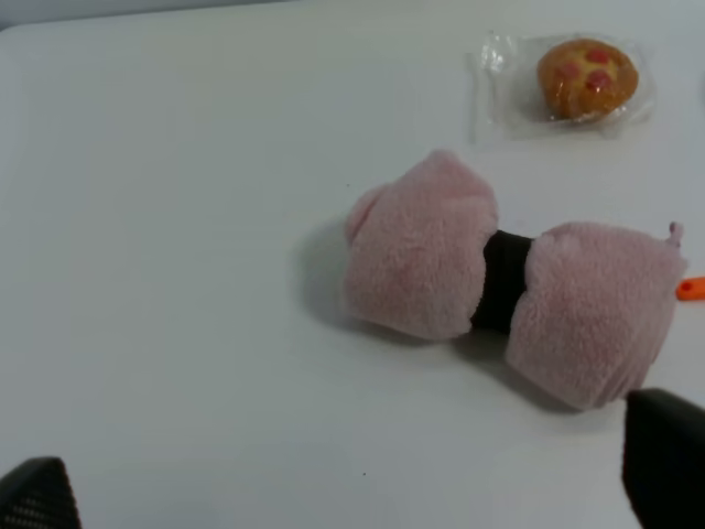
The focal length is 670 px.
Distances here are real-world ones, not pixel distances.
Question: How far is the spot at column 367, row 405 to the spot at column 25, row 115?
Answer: 40.4 cm.

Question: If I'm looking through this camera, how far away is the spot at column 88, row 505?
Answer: 35.9 cm.

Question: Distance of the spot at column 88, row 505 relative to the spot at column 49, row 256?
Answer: 19.1 cm.

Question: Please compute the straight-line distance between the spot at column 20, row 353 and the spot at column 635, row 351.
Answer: 35.8 cm.

